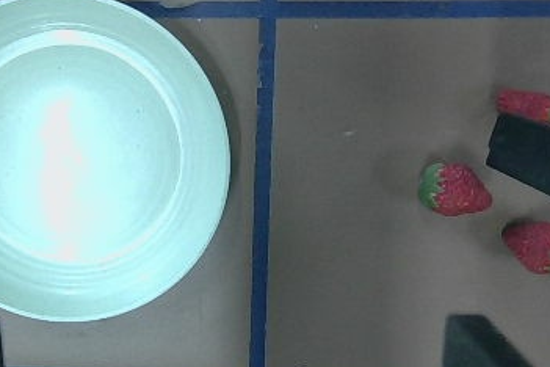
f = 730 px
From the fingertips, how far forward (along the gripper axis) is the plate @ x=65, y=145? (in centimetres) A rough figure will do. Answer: Close to 29 cm.
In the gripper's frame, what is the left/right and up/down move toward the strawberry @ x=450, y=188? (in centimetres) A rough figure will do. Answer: The sideways and vertical offset from the gripper's axis to the strawberry @ x=450, y=188 is 14 cm right and 3 cm down.
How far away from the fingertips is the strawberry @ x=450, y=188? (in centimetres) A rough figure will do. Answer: The fingertips are 30 cm from the strawberry @ x=450, y=188.
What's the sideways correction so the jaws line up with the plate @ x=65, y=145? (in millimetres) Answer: Looks like 81 mm left.
